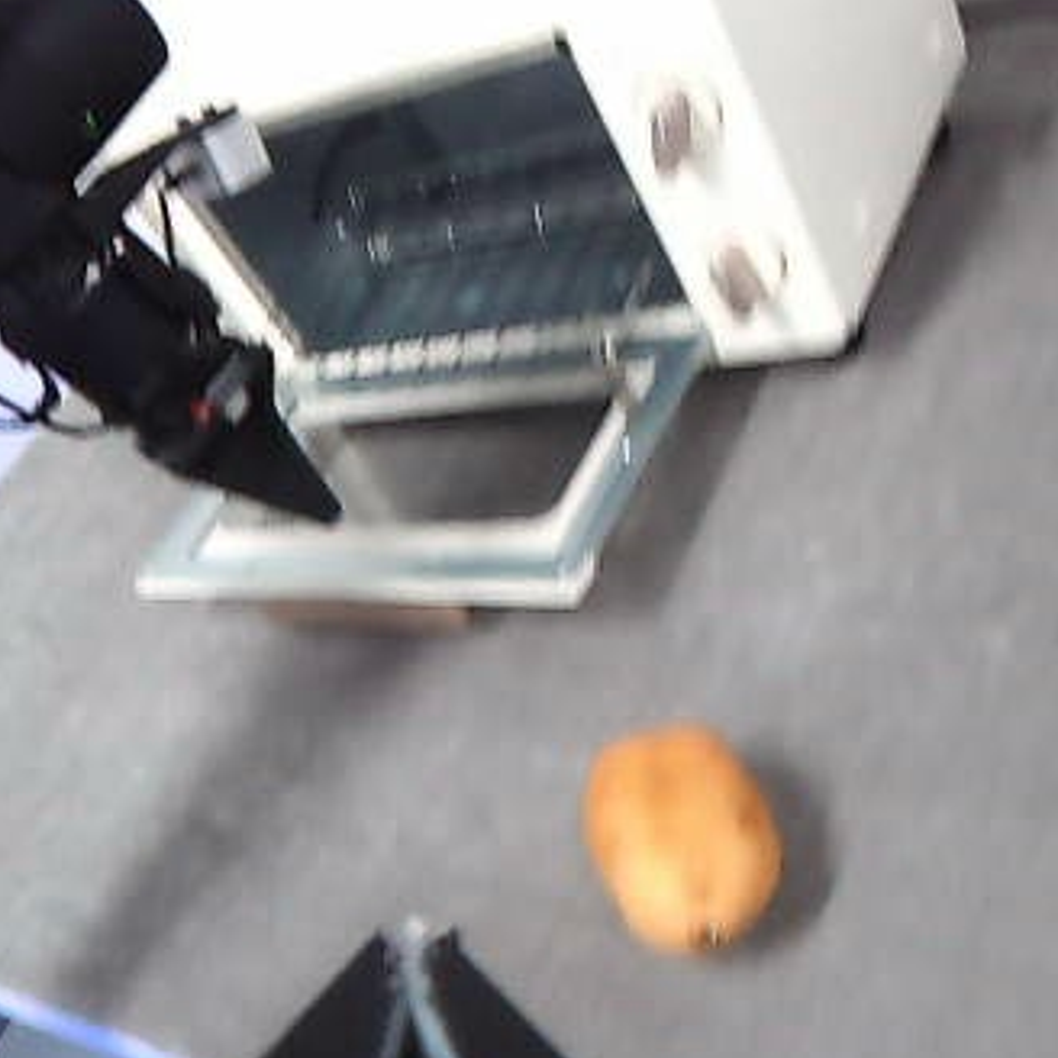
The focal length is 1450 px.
(1) The potato — how wide is it in reality in cm? Just the number.
Solution: 6.5
